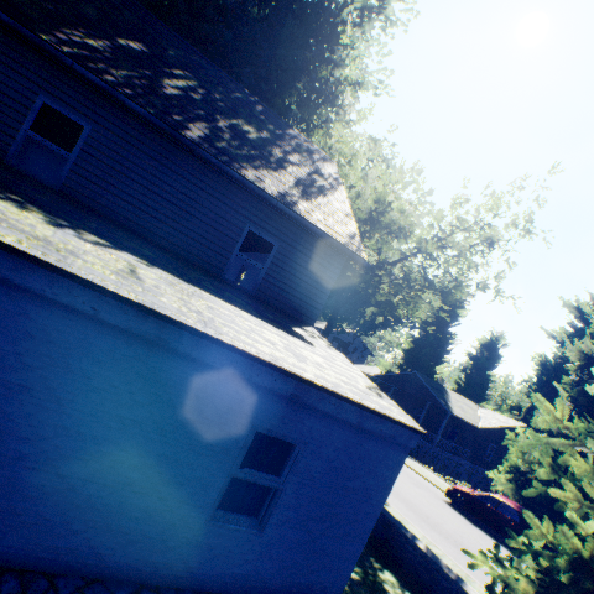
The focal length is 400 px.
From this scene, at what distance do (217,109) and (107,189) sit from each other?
4.61 m

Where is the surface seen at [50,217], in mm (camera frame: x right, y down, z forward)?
(-3719, -1181, 5941)

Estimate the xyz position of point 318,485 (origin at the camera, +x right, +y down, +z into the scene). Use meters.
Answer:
(0.34, 3.04, 6.18)

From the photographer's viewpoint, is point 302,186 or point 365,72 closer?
point 302,186

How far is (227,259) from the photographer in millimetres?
10230

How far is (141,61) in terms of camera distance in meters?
10.4

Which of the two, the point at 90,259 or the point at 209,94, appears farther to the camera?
the point at 209,94

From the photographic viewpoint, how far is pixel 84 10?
33.1 ft

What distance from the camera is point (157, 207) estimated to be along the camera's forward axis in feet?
30.7

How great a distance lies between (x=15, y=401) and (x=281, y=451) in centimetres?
372

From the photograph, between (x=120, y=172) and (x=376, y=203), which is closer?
(x=120, y=172)

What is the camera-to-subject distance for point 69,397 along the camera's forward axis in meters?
4.46

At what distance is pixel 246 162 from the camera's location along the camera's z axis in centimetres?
1062

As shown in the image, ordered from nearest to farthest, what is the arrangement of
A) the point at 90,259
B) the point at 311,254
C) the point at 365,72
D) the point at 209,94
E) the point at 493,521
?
the point at 90,259 < the point at 311,254 < the point at 209,94 < the point at 493,521 < the point at 365,72

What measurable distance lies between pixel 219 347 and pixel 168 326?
0.71 m

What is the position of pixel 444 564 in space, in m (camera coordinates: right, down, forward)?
(3.37, 6.14, 8.75)

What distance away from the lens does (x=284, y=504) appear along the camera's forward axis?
19.4ft

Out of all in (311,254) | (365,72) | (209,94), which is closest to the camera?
(311,254)

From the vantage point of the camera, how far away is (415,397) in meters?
44.8

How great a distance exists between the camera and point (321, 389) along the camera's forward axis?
19.3 feet

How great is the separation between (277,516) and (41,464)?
3.39 metres

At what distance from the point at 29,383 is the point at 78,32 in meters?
8.51

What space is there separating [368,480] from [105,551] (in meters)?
4.10
